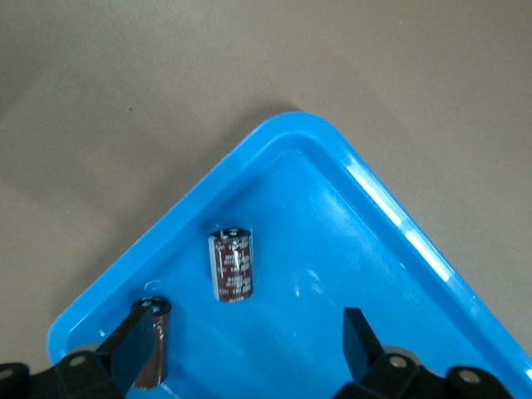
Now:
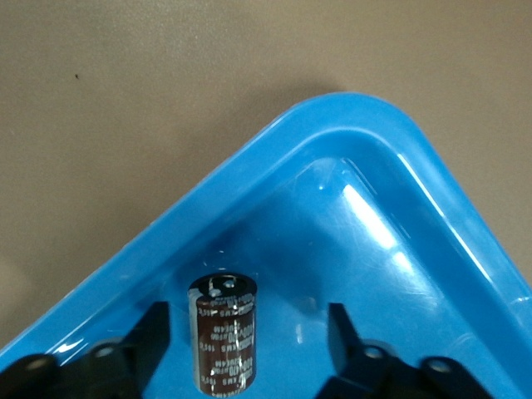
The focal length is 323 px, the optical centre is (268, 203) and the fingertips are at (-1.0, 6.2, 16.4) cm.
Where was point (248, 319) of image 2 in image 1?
[246, 251]
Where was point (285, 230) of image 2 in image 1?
[266, 198]
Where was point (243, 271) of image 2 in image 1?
[242, 226]
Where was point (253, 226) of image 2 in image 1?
[246, 196]
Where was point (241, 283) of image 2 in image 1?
[240, 232]
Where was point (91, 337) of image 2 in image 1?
[153, 267]
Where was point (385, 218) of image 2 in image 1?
[330, 187]
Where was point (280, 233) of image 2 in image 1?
[263, 200]
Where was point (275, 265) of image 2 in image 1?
[262, 221]
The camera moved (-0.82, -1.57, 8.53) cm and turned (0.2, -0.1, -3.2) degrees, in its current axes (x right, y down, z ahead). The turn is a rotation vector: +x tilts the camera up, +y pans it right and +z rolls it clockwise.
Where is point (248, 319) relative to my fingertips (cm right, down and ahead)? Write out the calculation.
Same point in image 1: (246, 251)
Lens distortion: small
With the camera's turn undone = (246, 251) rotated by (-0.2, 0.1, 3.2) degrees = (244, 251)
Shift in y = 251 - 319 = -68 px
Pixels from centre = 251 - 203 = 48 px
Depth = (focal length × move down - pixels from centre × move ahead) / shift = (323 × (-1.57) - 48 × 8.53) / (-68) = (-507.11 - 409.44) / (-68) = -916.55 / (-68) = 13.5 cm
Right of the camera = (x - centre x) × depth / focal length = (248 - 268) × 13.5 / 323 = -0.8 cm
Down from the camera = (y - centre y) × depth / focal length = (319 - 203) × 13.5 / 323 = 4.8 cm
From the fingertips = (right, down, depth) - fingertips = (-0.8, 4.8, 13.5) - (-1.0, 6.2, 16.4) = (0.2, -1.4, -2.9) cm
Between the fingers? maybe
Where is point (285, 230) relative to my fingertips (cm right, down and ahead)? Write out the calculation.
Same point in image 1: (266, 198)
Lens distortion: small
With the camera's turn undone = (266, 198) rotated by (-0.2, 0.1, 3.2) degrees = (267, 199)
Shift in y = 199 - 230 = -31 px
Pixels from centre = 199 - 203 = -4 px
Depth = (focal length × move down - pixels from centre × move ahead) / shift = (323 × (-1.57) - (-4) × 8.53) / (-31) = (-507.11 - (-34.12)) / (-31) = -472.99 / (-31) = 15.3 cm
Right of the camera = (x - centre x) × depth / focal length = (285 - 268) × 15.3 / 323 = 0.8 cm
Down from the camera = (y - centre y) × depth / focal length = (230 - 203) × 15.3 / 323 = 1.3 cm
From the fingertips = (right, down, depth) - fingertips = (0.8, 1.3, 15.3) - (-1.0, 6.2, 16.4) = (1.8, -4.9, -1.1) cm
Between the fingers? no
